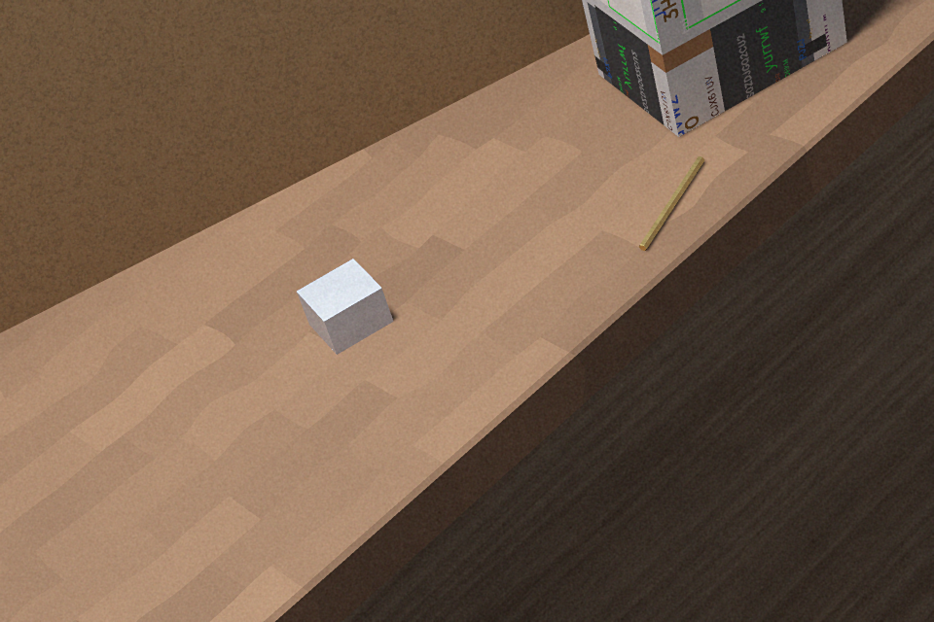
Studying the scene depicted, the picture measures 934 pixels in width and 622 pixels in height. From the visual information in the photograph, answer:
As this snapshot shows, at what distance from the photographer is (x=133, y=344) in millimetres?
869

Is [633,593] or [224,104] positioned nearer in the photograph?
[224,104]

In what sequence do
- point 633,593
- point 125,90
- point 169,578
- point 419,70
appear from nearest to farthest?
point 169,578, point 125,90, point 419,70, point 633,593

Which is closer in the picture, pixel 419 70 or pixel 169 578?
pixel 169 578

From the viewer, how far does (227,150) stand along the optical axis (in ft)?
2.95

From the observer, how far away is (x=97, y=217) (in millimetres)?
887

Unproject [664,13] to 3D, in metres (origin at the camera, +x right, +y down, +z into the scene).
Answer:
(0.083, -0.126, 0.844)

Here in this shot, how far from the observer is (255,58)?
2.889ft

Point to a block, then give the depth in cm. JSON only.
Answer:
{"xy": [344, 306], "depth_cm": 82.5}

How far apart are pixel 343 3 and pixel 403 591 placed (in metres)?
0.77

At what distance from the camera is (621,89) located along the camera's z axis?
3.013 ft

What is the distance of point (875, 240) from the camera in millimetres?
1736

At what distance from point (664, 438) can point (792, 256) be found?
0.23 m

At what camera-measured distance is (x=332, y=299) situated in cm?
83.0

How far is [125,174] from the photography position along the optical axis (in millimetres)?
882

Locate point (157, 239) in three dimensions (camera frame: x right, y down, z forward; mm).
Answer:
(-141, -33, 908)

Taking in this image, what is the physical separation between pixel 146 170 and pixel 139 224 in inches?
1.07

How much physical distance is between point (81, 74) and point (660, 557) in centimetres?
81.0
